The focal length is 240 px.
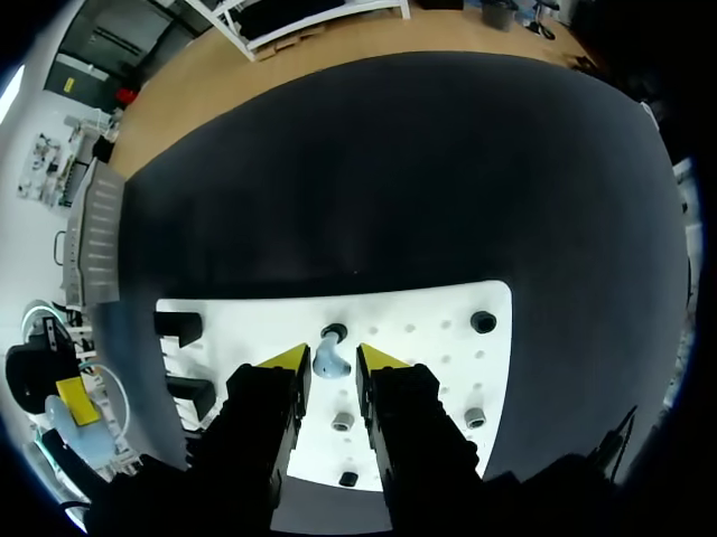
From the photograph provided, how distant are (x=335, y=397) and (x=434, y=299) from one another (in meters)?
0.09

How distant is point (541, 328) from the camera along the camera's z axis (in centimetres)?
10.3

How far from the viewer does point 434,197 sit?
0.420 feet

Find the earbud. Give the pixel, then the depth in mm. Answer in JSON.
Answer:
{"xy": [327, 360], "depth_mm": 96}

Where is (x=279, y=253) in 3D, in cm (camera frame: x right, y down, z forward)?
(-4.2, -0.5, 15.4)

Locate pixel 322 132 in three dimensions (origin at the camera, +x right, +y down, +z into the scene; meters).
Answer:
(-0.015, -0.092, 0.152)

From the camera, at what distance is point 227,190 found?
173mm

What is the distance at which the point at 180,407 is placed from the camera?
0.18m

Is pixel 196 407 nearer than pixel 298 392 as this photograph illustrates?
No

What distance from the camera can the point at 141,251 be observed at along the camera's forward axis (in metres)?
0.22

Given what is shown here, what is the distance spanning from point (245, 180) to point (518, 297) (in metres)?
0.21

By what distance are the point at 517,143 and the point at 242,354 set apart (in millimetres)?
243

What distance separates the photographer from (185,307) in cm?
17.7

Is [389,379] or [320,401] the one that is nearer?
[389,379]

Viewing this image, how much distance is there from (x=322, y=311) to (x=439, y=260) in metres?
0.07

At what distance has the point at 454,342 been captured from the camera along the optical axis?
0.12 metres

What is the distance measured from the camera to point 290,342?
0.14 meters

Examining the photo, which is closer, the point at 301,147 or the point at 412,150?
the point at 412,150
